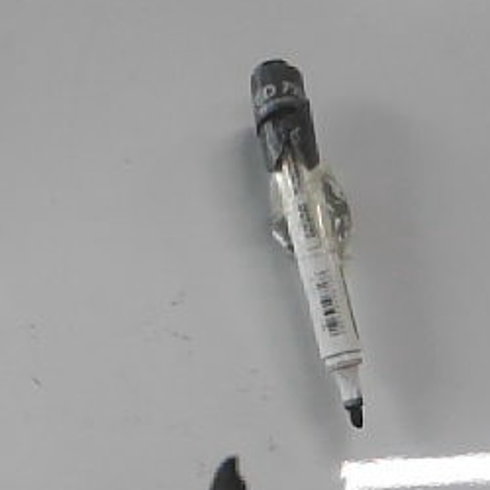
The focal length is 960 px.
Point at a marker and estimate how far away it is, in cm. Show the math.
Pixel: (310, 204)
Endpoints: (284, 62), (344, 405)
Span in pixels = sqrt((344 - 284)^2 + (405 - 62)^2) = 348 px
Actual span ≈ 12.6 cm
Depth = focal length * actual span / span in pixels = 960 * 12.6 / 348 = 34.8 cm
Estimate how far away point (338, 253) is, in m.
0.34
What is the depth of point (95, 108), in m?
0.38
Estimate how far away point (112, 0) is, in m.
0.39
